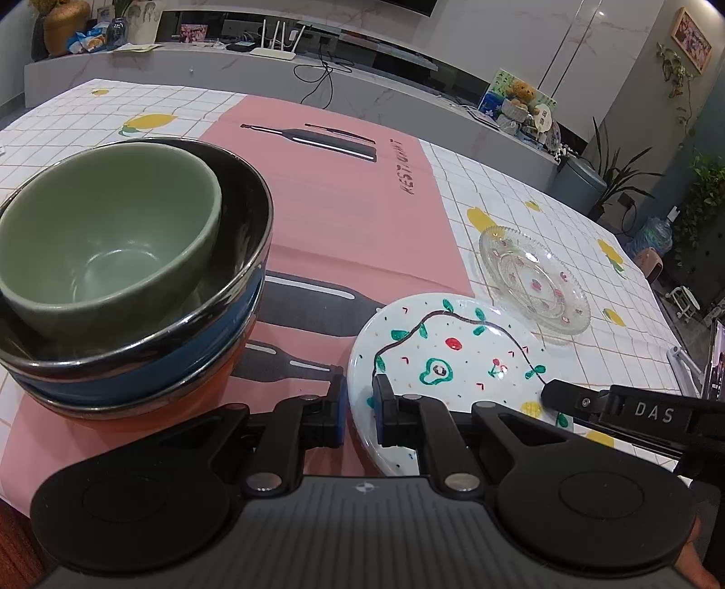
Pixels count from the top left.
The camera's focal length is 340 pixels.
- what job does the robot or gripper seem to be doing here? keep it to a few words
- sorting or stacking dishes
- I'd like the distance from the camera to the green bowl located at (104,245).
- The green bowl located at (104,245) sits about 5 inches away.
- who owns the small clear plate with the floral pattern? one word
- Unknown
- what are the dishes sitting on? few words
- a table with a patterned tablecloth
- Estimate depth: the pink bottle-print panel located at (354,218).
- The camera is 12 inches from the pink bottle-print panel located at (354,218).
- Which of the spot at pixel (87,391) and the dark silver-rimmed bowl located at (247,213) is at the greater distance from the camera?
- I'd go with the dark silver-rimmed bowl located at (247,213).
